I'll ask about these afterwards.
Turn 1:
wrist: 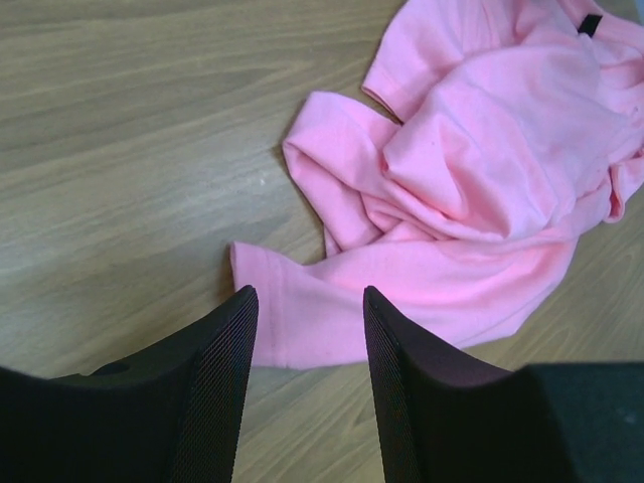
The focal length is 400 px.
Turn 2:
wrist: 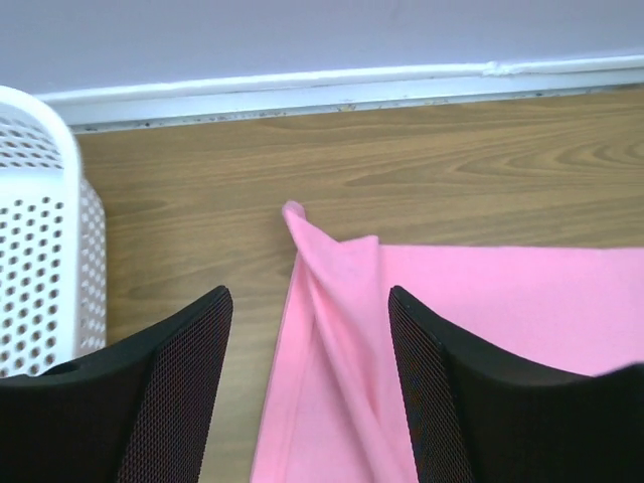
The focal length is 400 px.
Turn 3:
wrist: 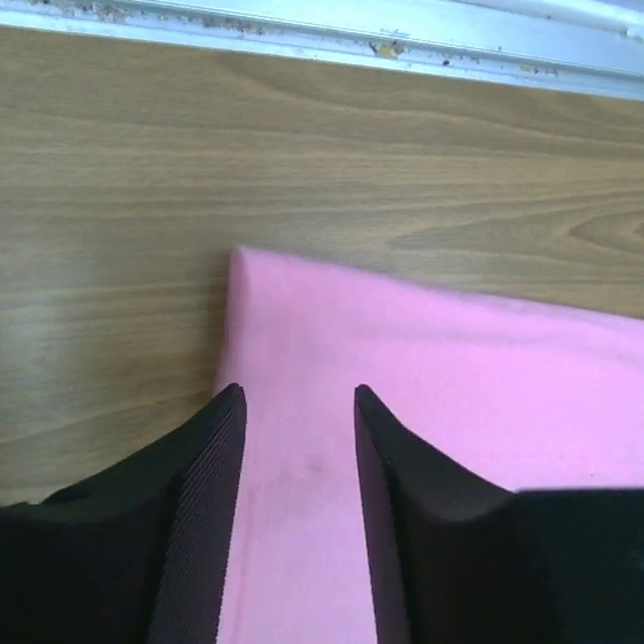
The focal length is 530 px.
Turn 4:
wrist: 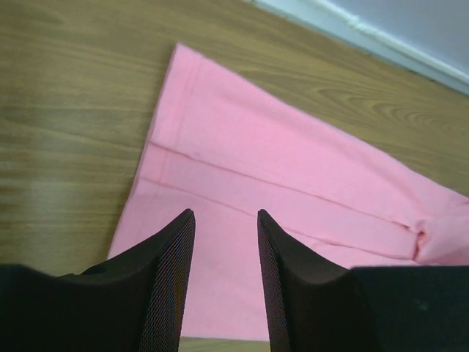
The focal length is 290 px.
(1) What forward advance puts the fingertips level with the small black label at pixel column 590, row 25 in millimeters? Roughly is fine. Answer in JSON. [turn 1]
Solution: {"value_mm": 344}
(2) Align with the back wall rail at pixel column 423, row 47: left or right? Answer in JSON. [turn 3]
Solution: {"value": "right"}
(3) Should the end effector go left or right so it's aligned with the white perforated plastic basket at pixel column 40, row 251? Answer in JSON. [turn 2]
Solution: {"value": "left"}
